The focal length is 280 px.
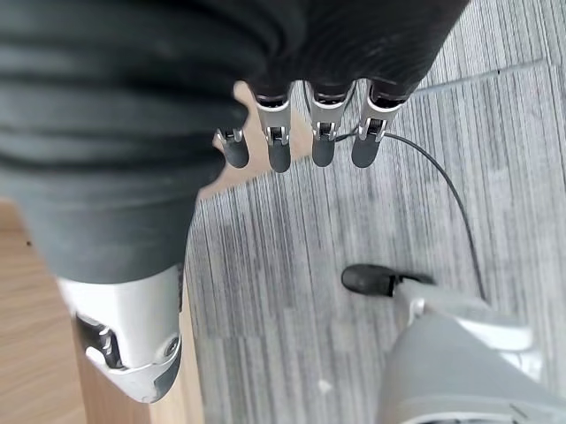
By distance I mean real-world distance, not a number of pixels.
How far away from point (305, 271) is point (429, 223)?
27.2 centimetres

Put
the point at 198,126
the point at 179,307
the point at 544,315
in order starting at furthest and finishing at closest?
the point at 544,315 > the point at 179,307 > the point at 198,126

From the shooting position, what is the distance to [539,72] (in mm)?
483

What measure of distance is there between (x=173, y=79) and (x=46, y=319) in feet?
2.957

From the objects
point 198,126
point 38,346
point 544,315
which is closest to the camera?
point 198,126

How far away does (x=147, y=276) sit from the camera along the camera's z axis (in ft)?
0.212

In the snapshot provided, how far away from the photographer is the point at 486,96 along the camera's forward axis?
51.3 cm

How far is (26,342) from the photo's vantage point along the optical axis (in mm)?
664

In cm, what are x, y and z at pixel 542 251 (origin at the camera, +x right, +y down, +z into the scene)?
(49.2, 4.6, 49.3)

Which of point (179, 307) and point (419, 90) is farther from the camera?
point (419, 90)

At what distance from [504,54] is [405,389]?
2.091 ft

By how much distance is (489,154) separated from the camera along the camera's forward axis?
20.28 inches

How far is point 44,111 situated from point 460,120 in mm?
655

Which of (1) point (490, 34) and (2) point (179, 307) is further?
(1) point (490, 34)

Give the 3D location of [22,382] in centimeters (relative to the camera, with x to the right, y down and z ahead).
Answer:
(-57.2, 36.8, 64.3)

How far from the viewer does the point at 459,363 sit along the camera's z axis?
17.2 cm

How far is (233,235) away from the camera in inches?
27.63

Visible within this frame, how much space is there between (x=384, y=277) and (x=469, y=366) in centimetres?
42.3

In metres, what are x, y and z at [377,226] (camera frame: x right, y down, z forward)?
(0.229, 0.002, 0.586)

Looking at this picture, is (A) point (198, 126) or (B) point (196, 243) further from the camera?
(B) point (196, 243)

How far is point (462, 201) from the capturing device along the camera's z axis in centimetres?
53.3

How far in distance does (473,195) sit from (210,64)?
0.622 meters

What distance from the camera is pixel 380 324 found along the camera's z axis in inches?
23.19
